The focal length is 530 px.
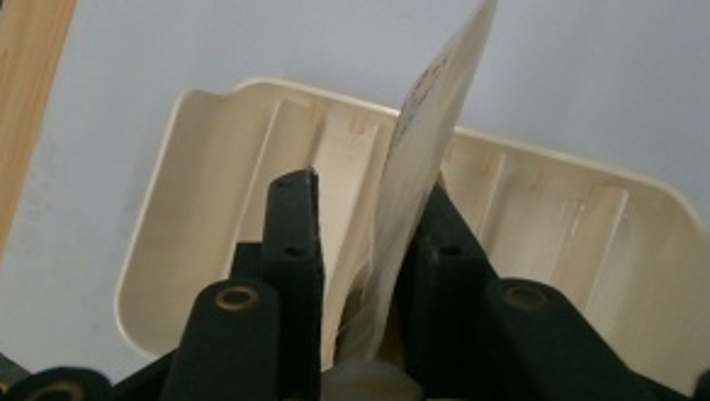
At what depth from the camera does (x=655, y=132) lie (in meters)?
0.278

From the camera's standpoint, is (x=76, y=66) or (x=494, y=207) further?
(x=76, y=66)

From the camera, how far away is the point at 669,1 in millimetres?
277

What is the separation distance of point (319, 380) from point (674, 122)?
26.1cm

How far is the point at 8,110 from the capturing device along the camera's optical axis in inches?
14.55

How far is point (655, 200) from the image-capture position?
0.246m

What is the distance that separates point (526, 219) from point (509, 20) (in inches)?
4.21

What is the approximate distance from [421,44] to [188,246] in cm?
16.9

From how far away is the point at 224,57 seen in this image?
1.048ft

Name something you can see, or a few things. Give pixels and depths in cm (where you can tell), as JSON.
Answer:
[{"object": "pale pouch", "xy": [426, 137]}, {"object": "tray", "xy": [633, 246], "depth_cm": 27.5}]

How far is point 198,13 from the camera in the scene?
0.322 meters

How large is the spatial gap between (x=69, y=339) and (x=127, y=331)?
0.462 ft

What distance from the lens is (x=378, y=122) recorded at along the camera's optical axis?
294mm

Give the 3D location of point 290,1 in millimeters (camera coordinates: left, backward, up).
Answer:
(39, -312, 120)

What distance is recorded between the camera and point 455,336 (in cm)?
8.3

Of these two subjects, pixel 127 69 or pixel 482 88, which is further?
pixel 127 69

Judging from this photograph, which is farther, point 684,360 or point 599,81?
point 599,81

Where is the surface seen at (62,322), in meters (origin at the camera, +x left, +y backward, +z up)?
(0.200, -0.340, -0.083)
